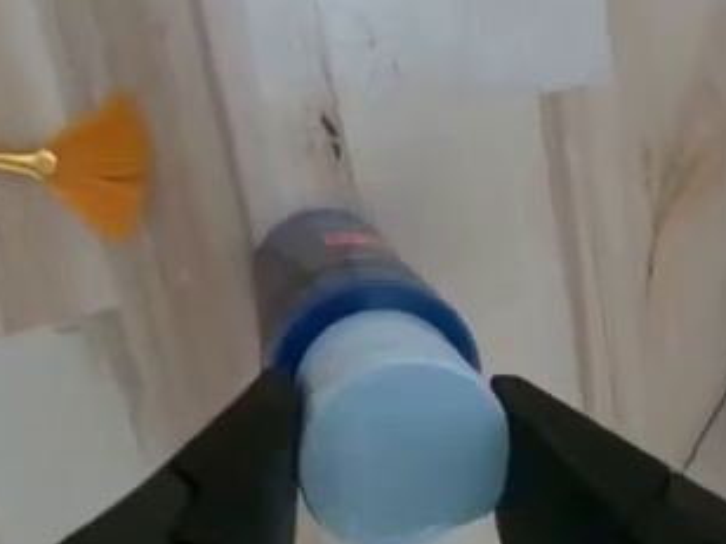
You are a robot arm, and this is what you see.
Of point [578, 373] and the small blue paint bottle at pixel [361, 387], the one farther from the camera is point [578, 373].
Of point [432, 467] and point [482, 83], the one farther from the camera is point [482, 83].
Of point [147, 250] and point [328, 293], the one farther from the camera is point [147, 250].
